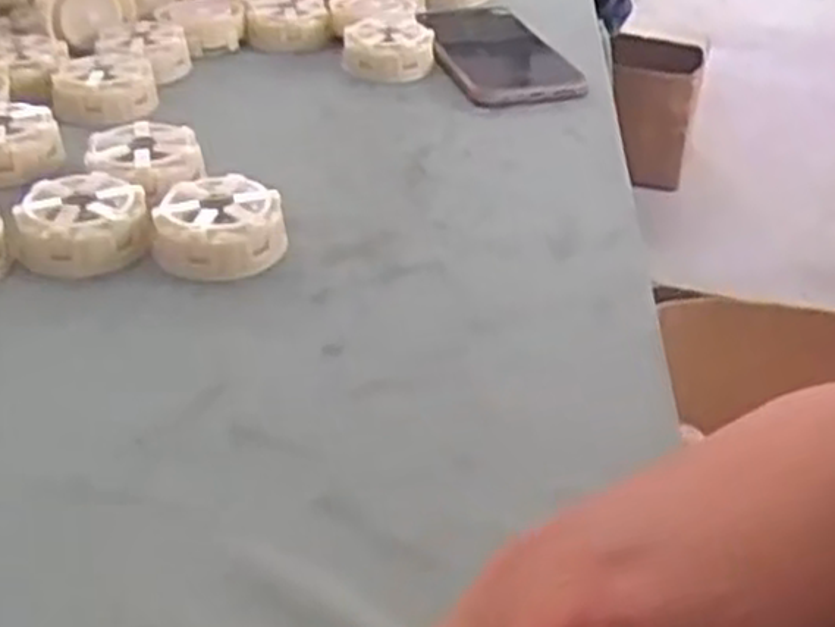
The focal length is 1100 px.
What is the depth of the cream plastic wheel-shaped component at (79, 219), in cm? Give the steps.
Endpoints: (11, 230), (148, 230)
Physical size ≈ 6.5 cm
Apparent size = 148 − 11 = 137 px
Depth = focal length × physical size / apparent size = 1100 × 6.5 / 137 = 52.2 cm
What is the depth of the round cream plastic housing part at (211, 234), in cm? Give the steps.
Endpoints: (150, 233), (287, 232)
Physical size ≈ 6.5 cm
Apparent size = √((287 − 150)² + (233 − 232)²) = 137 px
Depth = focal length × physical size / apparent size = 1100 × 6.5 / 137 = 52.2 cm
